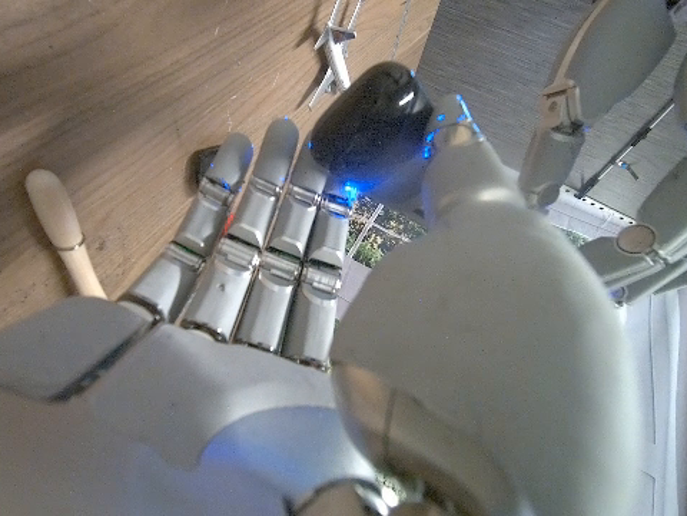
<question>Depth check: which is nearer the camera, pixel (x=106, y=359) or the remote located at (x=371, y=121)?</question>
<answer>Pixel (x=106, y=359).</answer>
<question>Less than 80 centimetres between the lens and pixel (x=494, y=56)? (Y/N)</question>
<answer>N.</answer>
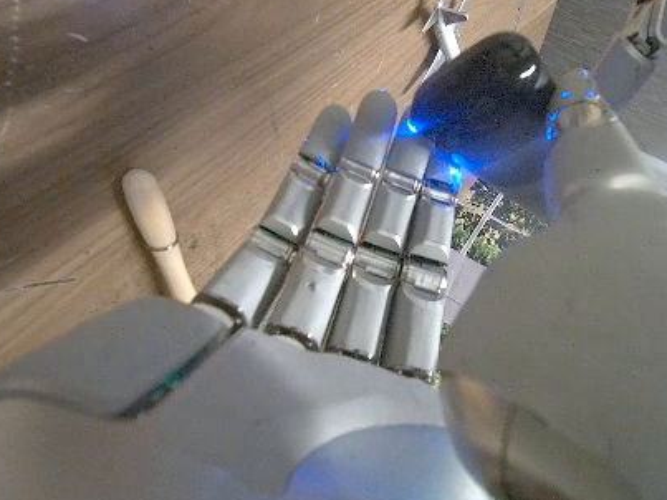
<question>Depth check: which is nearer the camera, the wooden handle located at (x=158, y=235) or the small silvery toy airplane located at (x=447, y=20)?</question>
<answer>The wooden handle.</answer>
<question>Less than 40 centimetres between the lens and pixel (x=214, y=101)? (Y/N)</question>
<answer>Y.</answer>
